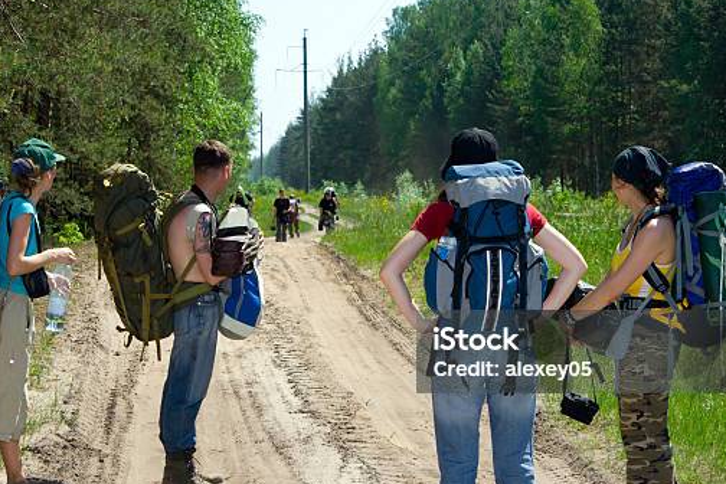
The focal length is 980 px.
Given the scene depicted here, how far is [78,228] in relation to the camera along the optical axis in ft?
73.0

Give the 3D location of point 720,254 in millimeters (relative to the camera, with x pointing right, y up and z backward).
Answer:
(1887, -65, -5208)

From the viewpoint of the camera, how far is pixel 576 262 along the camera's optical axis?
459 centimetres

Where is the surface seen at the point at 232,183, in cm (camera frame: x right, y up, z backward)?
(-641, 287, -4792)

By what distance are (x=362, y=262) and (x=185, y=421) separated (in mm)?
12923

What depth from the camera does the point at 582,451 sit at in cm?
762

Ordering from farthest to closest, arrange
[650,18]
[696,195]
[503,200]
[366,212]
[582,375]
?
[650,18], [366,212], [582,375], [696,195], [503,200]

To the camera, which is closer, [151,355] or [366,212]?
[151,355]

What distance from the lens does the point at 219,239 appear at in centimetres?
606

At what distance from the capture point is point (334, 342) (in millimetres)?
12161

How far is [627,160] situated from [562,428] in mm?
3395

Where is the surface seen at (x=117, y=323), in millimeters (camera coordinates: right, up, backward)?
(-3152, -1044, -12456)

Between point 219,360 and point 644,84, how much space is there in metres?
57.9

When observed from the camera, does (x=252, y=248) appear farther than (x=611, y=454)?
No

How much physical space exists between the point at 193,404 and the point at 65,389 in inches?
118

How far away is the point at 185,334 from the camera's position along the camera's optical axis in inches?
248

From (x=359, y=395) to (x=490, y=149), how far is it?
537cm

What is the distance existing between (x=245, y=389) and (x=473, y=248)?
5.63 meters

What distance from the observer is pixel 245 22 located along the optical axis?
128ft

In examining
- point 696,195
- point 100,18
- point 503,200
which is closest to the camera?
point 503,200

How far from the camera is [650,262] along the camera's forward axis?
5.27 meters

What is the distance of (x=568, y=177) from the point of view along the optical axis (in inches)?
3141

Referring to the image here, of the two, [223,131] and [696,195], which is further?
[223,131]
